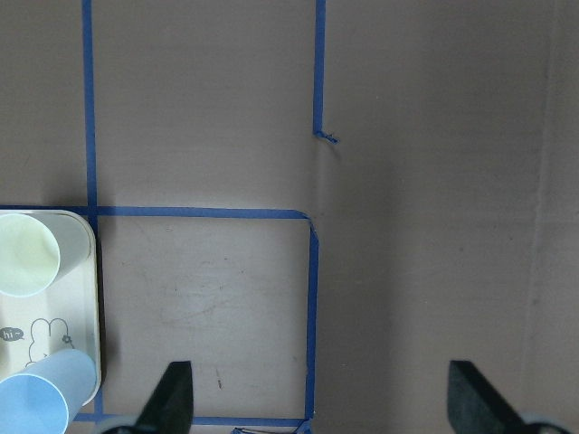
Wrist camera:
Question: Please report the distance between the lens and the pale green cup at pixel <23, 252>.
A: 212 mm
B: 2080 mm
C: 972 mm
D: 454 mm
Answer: D: 454 mm

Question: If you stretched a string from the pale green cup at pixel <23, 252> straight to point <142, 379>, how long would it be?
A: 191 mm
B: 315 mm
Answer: A: 191 mm

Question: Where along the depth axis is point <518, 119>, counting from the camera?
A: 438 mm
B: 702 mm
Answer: A: 438 mm

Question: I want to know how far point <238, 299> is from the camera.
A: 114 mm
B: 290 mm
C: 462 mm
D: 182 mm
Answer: C: 462 mm

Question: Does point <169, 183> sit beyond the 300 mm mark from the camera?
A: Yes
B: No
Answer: A: Yes

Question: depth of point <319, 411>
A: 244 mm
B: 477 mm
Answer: B: 477 mm

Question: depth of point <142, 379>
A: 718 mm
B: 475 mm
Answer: B: 475 mm

